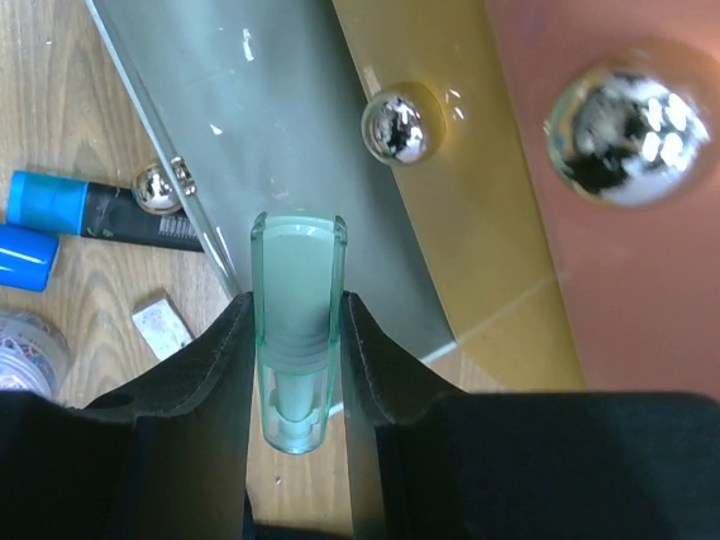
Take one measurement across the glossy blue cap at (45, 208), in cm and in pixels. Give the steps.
Actual size ≈ 2.5 cm
Edge pixels: (42, 230), (50, 176)
Size in pixels = √((50 − 42)² + (230 − 176)²) = 55 px
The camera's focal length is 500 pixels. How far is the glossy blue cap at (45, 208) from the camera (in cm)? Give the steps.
Distance from the camera = focal length × actual size ÷ size in pixels = 500 × 2.5 ÷ 55 = 22.7 cm
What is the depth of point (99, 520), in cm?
5.1
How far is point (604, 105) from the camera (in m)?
0.067
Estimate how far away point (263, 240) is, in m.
0.132
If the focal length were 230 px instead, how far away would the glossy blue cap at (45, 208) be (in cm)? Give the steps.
Distance from the camera = focal length × actual size ÷ size in pixels = 230 × 2.5 ÷ 55 = 10.5 cm
